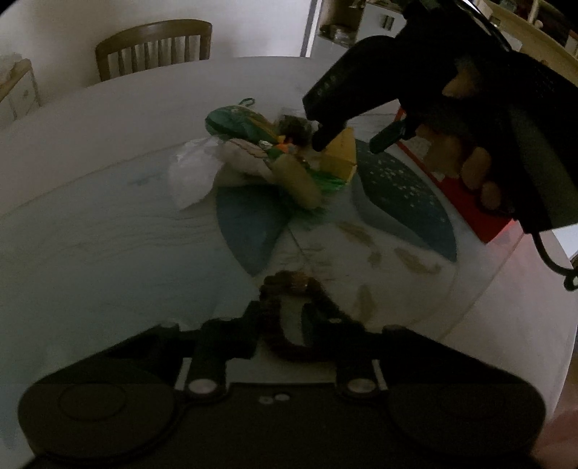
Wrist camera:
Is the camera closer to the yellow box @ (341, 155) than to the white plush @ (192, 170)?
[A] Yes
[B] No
B
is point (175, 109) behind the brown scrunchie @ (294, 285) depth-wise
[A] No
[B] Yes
B
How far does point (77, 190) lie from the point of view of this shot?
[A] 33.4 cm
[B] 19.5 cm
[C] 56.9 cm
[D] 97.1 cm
B
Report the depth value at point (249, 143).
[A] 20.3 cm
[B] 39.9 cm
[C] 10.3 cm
A
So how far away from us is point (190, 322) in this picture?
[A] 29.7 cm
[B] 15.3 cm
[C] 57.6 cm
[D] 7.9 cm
B
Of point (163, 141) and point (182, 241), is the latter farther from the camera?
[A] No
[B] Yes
A
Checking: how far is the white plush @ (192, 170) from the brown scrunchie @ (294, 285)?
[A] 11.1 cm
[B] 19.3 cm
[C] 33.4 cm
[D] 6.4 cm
A
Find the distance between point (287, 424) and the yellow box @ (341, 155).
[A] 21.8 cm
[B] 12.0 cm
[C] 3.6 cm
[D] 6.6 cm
A
